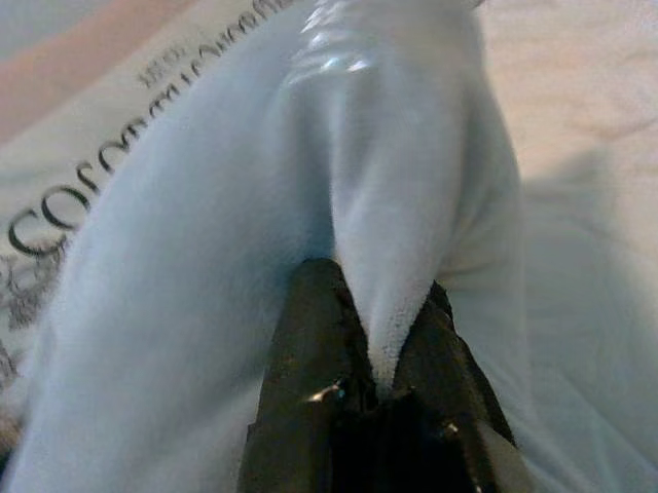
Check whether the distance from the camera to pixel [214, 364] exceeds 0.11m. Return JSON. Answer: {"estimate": false}
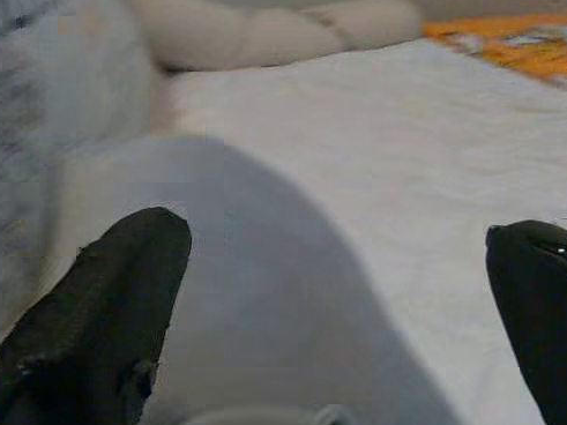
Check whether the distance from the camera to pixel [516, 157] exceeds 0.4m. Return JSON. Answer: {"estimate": true}
